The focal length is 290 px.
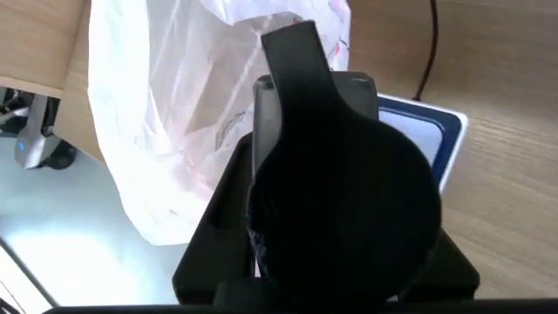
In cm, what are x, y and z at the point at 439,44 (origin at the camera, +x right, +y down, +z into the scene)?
(16.8, -11.4, 29.3)

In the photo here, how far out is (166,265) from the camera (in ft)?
4.674

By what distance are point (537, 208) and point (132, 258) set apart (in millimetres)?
1703

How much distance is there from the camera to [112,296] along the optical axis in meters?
1.557

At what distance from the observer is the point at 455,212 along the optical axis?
0.274m

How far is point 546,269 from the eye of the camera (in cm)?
24.4

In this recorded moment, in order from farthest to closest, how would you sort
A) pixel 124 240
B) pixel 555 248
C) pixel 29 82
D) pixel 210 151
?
pixel 124 240
pixel 29 82
pixel 210 151
pixel 555 248

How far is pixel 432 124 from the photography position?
0.822 ft

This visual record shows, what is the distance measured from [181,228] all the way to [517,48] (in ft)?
1.271

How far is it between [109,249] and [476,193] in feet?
5.981

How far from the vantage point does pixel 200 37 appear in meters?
0.367

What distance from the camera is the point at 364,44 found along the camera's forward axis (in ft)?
1.071

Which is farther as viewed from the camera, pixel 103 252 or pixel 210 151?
pixel 103 252

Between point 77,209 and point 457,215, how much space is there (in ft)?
6.758

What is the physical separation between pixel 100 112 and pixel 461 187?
1.150 ft

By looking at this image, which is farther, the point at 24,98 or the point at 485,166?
the point at 24,98

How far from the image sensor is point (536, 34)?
0.849ft

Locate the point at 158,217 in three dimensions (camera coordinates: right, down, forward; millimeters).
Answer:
(-137, 72, 325)

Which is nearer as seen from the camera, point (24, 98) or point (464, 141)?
point (464, 141)

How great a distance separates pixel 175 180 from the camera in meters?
0.358

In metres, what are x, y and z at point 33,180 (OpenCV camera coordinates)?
(-1.701, 0.177, 1.964)

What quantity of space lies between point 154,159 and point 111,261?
161.7 centimetres

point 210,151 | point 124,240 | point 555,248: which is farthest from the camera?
point 124,240
